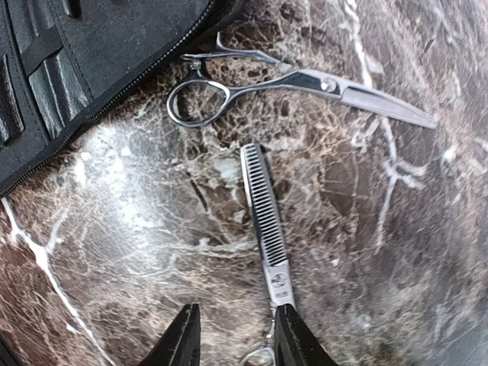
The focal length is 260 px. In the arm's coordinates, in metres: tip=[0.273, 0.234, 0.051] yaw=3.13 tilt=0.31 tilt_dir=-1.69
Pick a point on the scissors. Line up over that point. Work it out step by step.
Scissors: pixel (314, 81)
Where the gripper would land: (235, 272)
Offset right in the image ≈ 0.039 m
Offset up in the image ≈ 0.098 m
Image right, in the arm's axes = (cos(yaw), sin(yaw)) = (cos(3.13), sin(3.13)) = (-1.000, 0.012)
Image up, in the arm's axes = (-sin(yaw), cos(yaw)) = (-0.012, -1.000)
Move = offset right * image right + offset up * image up = 0.039 * (-1.000, 0.012) + 0.098 * (-0.012, -1.000) = (-0.040, -0.098) m
Goal = tip + move = (0.273, 0.234) + (-0.040, -0.098) = (0.233, 0.136) m
Distance to move = sqrt((-0.040)^2 + (-0.098)^2) = 0.106 m
Lined up to begin with (within 0.02 m)? 0.106 >= 0.02, so no
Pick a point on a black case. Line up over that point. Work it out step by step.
Black case: pixel (75, 56)
Where the gripper would land: (235, 272)
Offset right in the image ≈ -0.080 m
Offset up in the image ≈ 0.114 m
Image right, in the arm's axes = (cos(yaw), sin(yaw)) = (cos(3.13), sin(3.13)) = (-1.000, 0.012)
Image up, in the arm's axes = (-sin(yaw), cos(yaw)) = (-0.012, -1.000)
Move = offset right * image right + offset up * image up = -0.080 * (-1.000, 0.012) + 0.114 * (-0.012, -1.000) = (0.079, -0.115) m
Goal = tip + move = (0.273, 0.234) + (0.079, -0.115) = (0.352, 0.119) m
Distance to move = sqrt(0.079^2 + (-0.115)^2) = 0.140 m
Lined up to begin with (within 0.02 m)? 0.140 >= 0.02, so no
